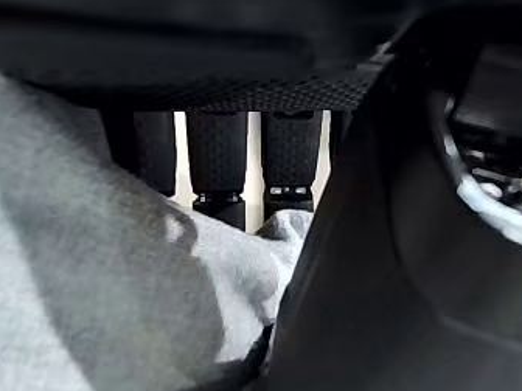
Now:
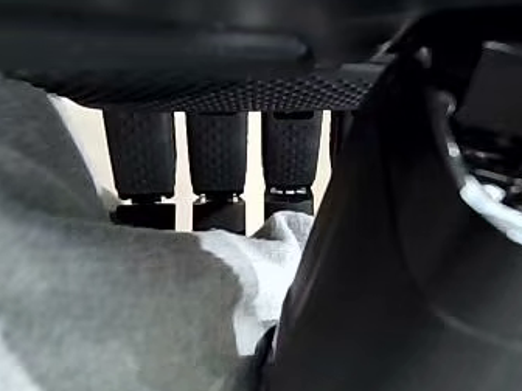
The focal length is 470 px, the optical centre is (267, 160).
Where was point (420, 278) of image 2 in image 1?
on the gripper
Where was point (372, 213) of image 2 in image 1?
on the gripper
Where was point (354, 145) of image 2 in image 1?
on the gripper
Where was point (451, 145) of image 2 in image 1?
on the gripper
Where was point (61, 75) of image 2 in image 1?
on the gripper
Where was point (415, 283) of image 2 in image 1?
on the gripper
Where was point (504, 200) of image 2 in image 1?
on the gripper
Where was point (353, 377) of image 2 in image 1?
on the gripper
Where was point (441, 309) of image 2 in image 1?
on the gripper
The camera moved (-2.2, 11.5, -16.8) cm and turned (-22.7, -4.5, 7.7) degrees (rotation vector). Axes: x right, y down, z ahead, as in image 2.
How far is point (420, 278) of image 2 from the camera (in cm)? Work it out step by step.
In image 1: it moves with the camera, so can't triangulate
Depth by eye ~ 6.8 cm
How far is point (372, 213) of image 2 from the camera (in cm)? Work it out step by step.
In image 1: it moves with the camera, so can't triangulate
Depth by eye ~ 7.2 cm
